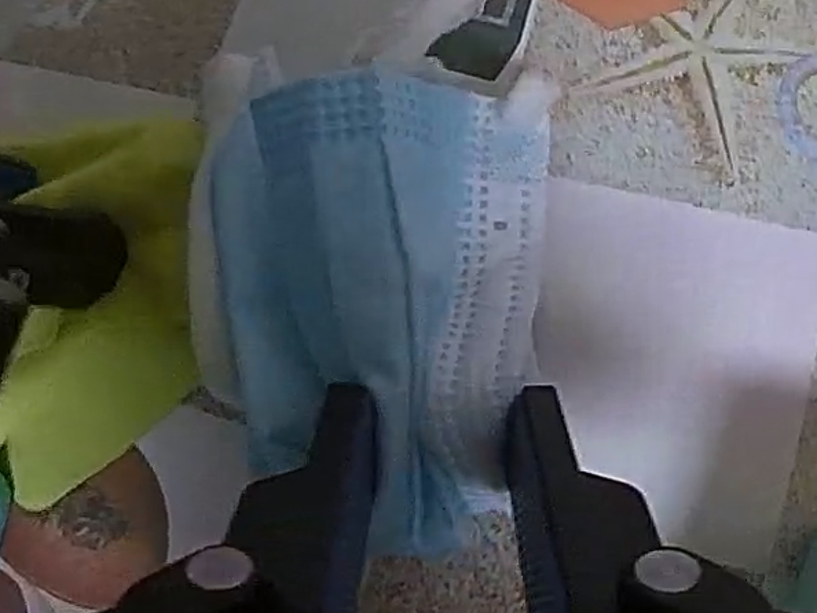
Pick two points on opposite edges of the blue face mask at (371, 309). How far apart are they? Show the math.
Real span: about 5.0 cm
Edges: (214, 298), (531, 322)
Span in the image = sqrt((531 - 214)^2 + (322 - 298)^2) = 318 px
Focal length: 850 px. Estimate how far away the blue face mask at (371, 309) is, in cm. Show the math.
Distance from the camera = focal length * real span / span in the image = 850 * 5.0 / 318 = 13.4 cm
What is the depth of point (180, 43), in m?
0.18
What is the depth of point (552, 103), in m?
0.16
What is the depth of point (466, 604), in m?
0.13
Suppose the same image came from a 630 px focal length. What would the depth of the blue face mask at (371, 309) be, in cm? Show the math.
Distance from the camera = focal length * real span / span in the image = 630 * 5.0 / 318 = 9.9 cm
